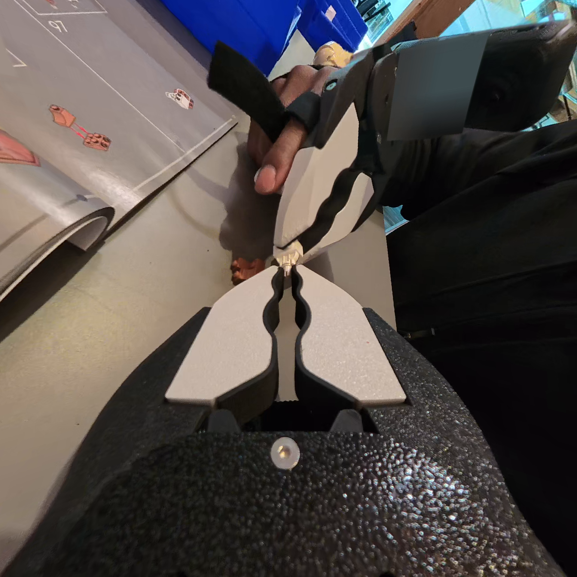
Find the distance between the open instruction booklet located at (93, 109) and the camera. 0.139 meters, roughly.
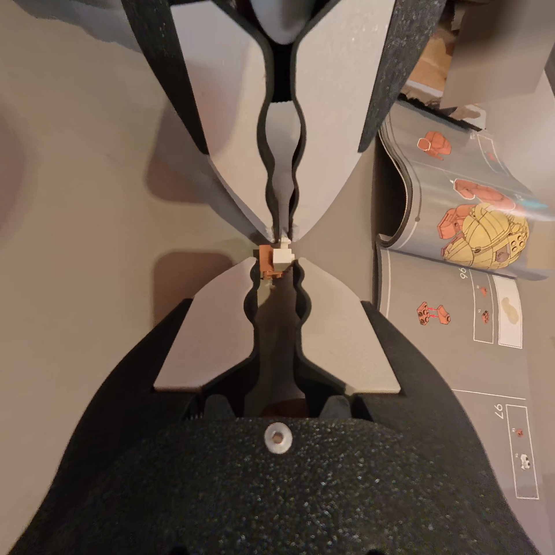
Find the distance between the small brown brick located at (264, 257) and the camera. 0.134 meters, roughly.
